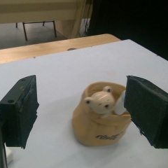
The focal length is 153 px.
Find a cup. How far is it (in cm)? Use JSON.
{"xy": [101, 118], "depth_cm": 18.9}
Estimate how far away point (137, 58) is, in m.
0.48
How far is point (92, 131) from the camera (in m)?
0.21
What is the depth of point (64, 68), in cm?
38.4
